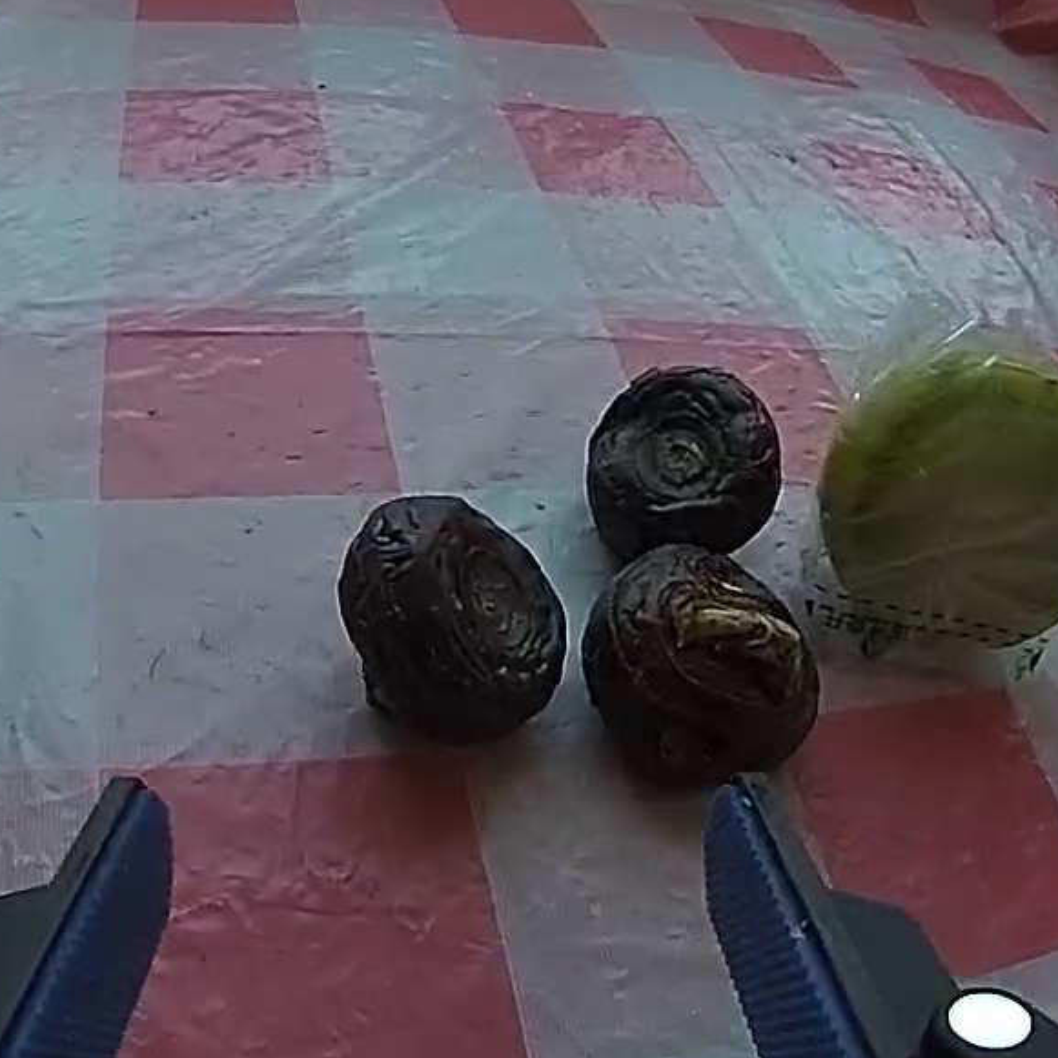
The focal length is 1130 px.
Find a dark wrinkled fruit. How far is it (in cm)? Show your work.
Position in the image: (454, 618)
Edge pixels: (414, 496), (493, 737)
Apparent size = sqrt((493 - 414)^2 + (737 - 496)^2) = 254 px
Real size ≈ 3.8 cm
Distance from the camera = focal length * real size / apparent size = 1130 * 3.8 / 254 = 16.9 cm
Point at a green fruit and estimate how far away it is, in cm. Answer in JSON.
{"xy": [980, 478], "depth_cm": 18.4}
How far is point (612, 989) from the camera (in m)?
0.153
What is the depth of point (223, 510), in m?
0.201
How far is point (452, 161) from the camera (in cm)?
30.2
